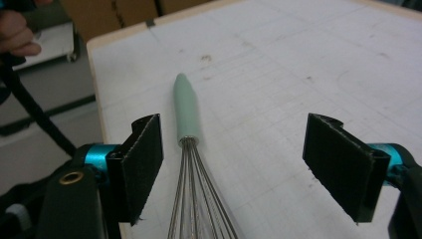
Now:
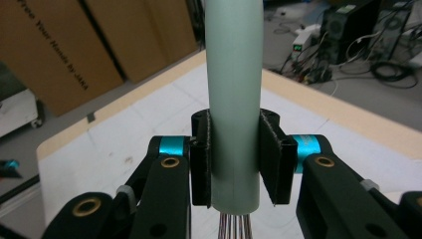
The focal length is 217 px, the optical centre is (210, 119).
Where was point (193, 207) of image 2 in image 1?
[308, 112]
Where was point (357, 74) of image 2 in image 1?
out of view
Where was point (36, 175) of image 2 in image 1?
[65, 104]
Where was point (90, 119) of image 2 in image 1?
[148, 24]
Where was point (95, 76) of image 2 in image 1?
[136, 19]
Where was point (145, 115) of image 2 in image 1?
[223, 21]
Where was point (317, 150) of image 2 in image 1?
on the gripper
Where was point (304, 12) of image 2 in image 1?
out of view
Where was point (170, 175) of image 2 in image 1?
on the gripper
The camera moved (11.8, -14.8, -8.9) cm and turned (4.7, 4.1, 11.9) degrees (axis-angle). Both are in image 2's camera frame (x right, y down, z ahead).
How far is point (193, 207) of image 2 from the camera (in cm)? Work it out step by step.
Same point in image 1: (308, 112)
Lens distortion: small
Without the rotation = (308, 112) rotated by (-4.7, -4.1, -11.9) degrees = (288, 112)
Parallax in x = 288 - 193 = 95 px
Pixels from centre = 288 - 210 = 78 px
Depth = (focal length * move right - pixels from centre * move ahead) / parallax = (217 * 11.8 - 78 * (-8.9)) / 95 = (2560.6 - (-694.2)) / 95 = 3254.8 / 95 = 34.3 cm
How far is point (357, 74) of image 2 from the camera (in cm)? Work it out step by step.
Same point in image 1: out of view, so can't triangulate
Depth by eye ~ 146.1 cm
